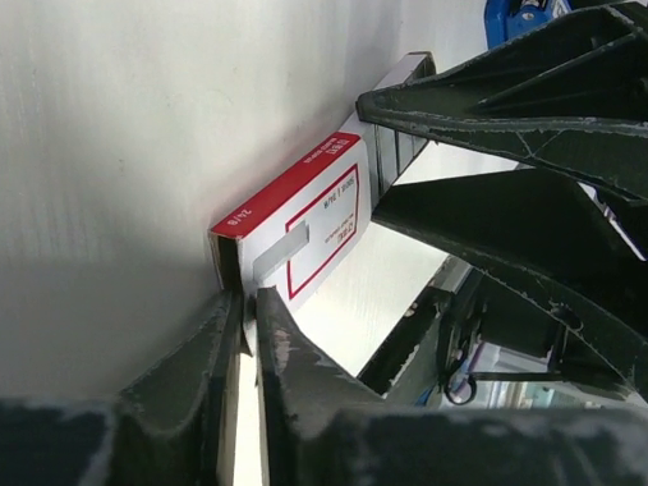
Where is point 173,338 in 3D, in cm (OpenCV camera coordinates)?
(-3.7, 2.3, 13.2)

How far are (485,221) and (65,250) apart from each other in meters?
0.14

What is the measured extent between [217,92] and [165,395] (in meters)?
0.08

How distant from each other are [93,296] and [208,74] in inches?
2.15

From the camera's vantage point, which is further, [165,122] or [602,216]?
[602,216]

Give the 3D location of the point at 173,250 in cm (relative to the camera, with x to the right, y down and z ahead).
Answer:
(-3.5, 0.2, 12.4)

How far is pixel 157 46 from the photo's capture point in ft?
0.34

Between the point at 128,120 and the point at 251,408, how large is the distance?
62 millimetres

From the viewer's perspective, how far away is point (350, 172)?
17.8 centimetres

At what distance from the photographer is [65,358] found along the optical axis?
0.10 m

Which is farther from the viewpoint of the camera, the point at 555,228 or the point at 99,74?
the point at 555,228

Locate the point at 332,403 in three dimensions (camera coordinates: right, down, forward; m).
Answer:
(0.001, 0.022, 0.077)

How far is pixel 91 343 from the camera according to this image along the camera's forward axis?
10.8 cm

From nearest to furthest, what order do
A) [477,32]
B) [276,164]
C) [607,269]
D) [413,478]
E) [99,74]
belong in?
[413,478] < [99,74] < [276,164] < [607,269] < [477,32]

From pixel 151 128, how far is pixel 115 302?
0.121ft

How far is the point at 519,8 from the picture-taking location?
0.33m

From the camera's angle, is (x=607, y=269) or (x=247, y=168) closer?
(x=247, y=168)

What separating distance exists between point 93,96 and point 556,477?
90 millimetres

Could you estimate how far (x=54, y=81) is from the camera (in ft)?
0.28

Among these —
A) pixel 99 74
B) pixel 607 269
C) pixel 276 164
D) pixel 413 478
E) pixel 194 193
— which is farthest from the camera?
pixel 607 269

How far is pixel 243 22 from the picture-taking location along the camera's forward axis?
12.8 centimetres

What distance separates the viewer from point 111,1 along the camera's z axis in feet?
0.30

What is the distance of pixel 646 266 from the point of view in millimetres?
180
